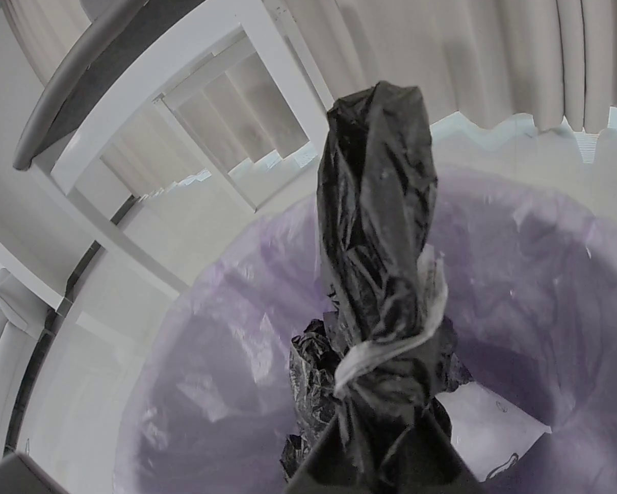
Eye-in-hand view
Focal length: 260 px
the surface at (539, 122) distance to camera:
342 mm
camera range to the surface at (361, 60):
513 mm
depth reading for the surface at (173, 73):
222 mm
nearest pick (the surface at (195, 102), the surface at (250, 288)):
the surface at (250, 288)
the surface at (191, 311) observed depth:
149 mm
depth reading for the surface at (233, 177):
1134 mm
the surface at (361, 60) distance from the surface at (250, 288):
586 mm
